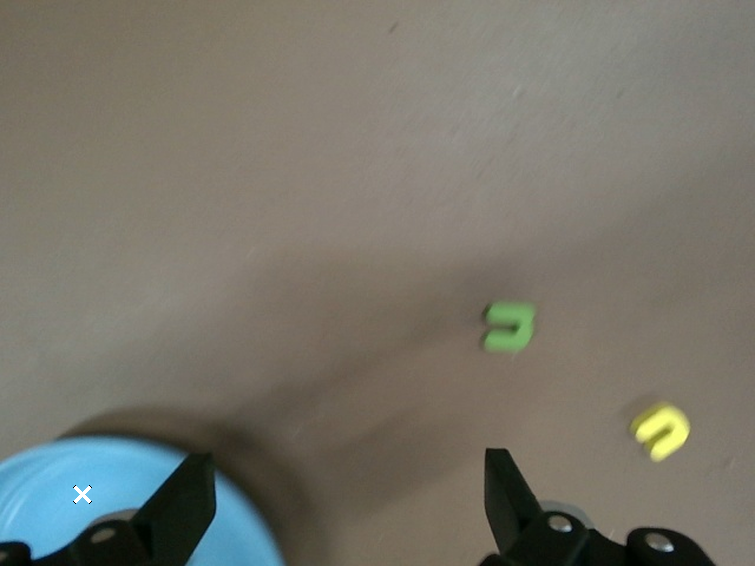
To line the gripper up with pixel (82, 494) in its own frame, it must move 6.6 centimetres down.
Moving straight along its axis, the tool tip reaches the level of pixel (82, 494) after 9.2 centimetres.
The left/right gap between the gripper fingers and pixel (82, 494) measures 16.2 centimetres left.
